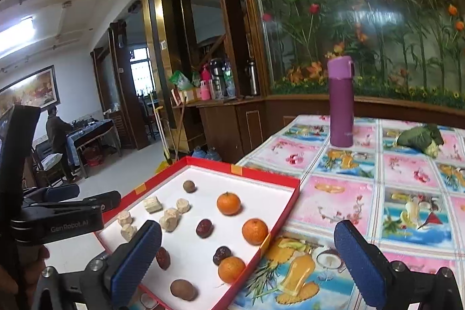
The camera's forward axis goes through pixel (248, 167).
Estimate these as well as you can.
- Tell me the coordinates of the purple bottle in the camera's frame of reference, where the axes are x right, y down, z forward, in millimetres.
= (213, -216, 393)
